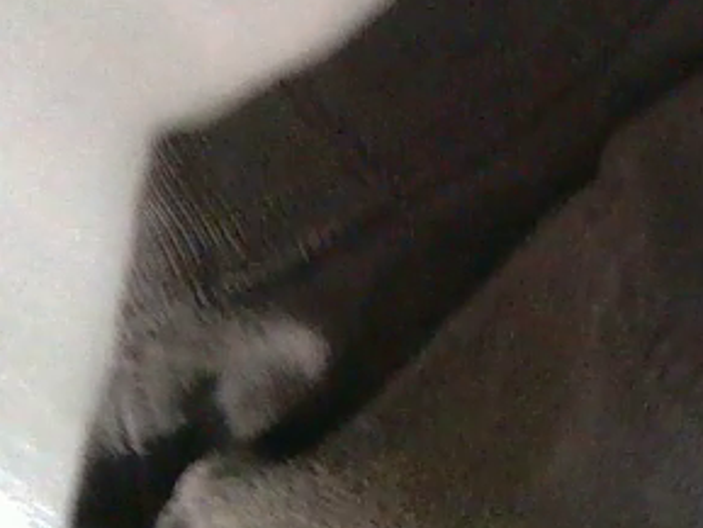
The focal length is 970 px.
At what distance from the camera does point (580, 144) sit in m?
0.131

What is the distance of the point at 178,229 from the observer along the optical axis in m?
0.128

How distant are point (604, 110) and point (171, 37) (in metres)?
0.059

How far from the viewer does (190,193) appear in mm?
129

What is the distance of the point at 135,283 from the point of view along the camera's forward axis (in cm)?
13.1

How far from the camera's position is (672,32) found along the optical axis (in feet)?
0.423

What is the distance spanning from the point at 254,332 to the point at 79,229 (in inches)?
1.12

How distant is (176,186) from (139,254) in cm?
1.0

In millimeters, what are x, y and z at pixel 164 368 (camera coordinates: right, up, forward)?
(-24, -14, 130)

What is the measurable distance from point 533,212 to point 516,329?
0.054 ft

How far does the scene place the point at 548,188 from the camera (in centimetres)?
13.1

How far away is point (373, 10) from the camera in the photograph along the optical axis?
0.425 feet

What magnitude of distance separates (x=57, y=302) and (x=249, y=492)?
37 mm

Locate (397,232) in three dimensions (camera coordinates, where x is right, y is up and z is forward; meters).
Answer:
(0.006, 0.004, 0.128)

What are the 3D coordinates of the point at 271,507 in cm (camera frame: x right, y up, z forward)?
(-1.0, -3.2, 12.8)

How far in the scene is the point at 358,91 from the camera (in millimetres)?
129

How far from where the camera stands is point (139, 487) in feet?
0.444

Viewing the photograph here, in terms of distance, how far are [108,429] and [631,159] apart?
81mm
